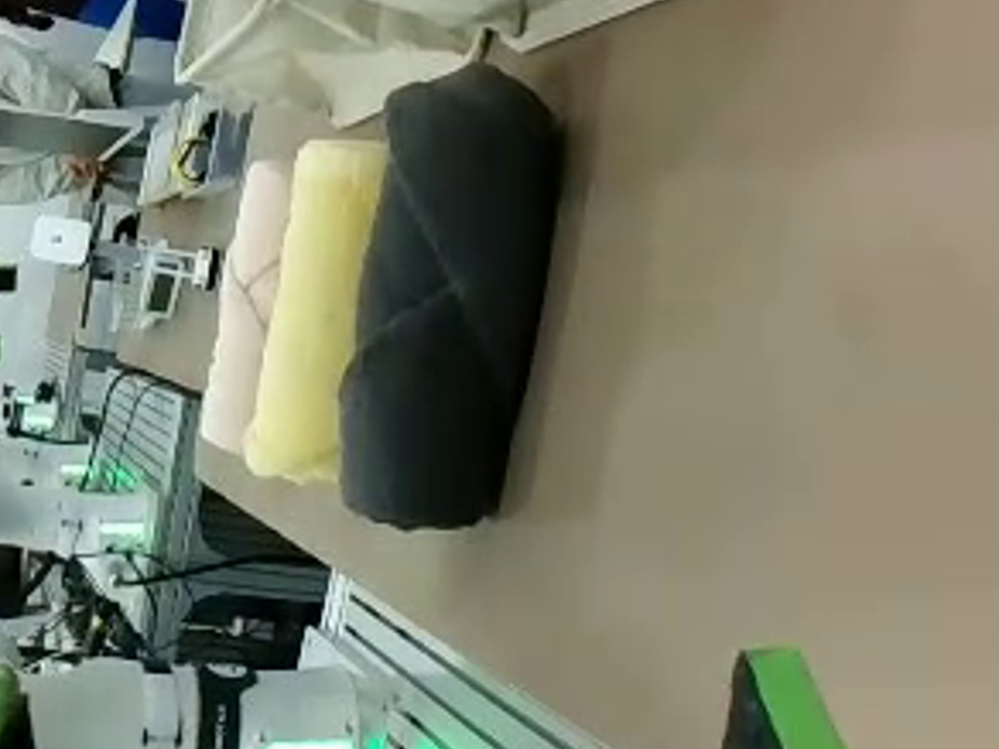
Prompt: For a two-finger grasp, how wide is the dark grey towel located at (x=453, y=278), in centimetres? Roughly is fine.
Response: 8

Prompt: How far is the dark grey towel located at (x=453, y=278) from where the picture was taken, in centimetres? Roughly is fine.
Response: 56

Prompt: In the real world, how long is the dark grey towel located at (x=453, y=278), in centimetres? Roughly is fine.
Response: 22

